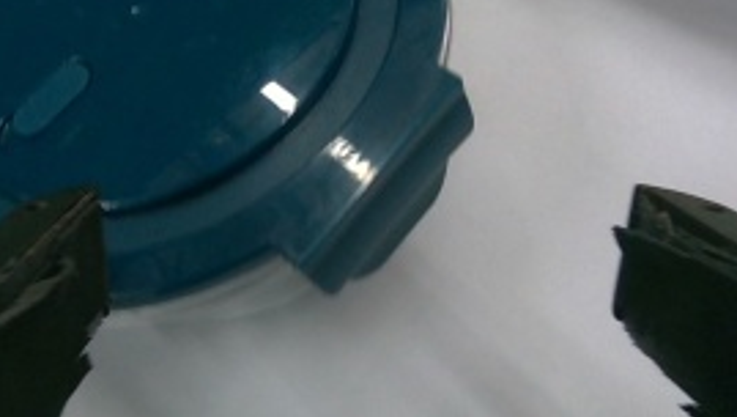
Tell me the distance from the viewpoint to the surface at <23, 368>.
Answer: ~66mm.
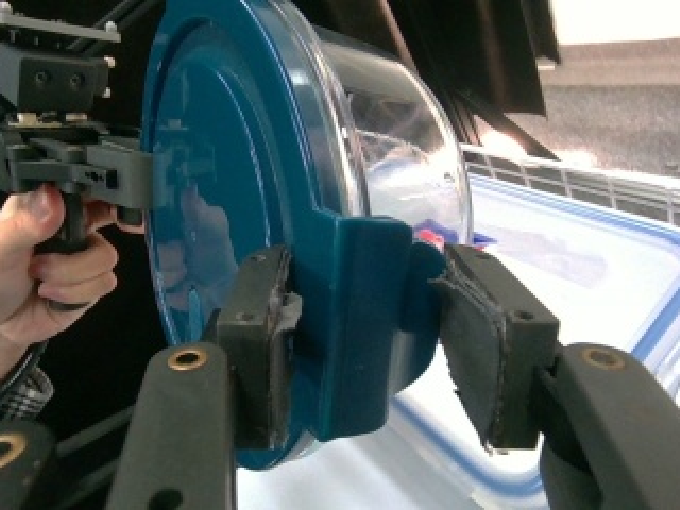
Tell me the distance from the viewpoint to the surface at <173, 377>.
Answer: ~62mm.
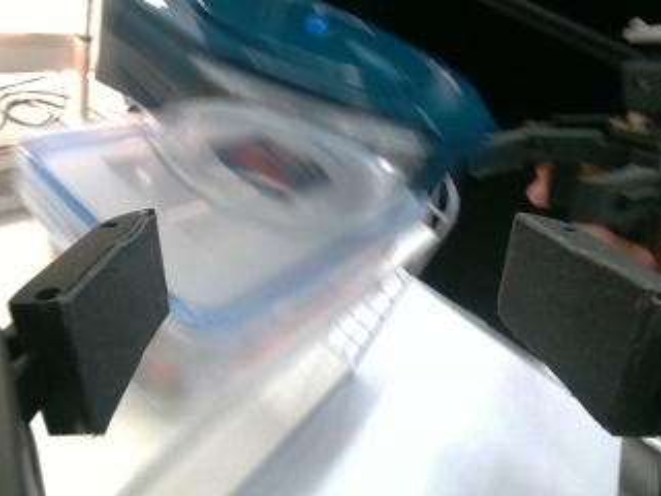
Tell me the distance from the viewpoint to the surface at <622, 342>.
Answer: ~73mm.
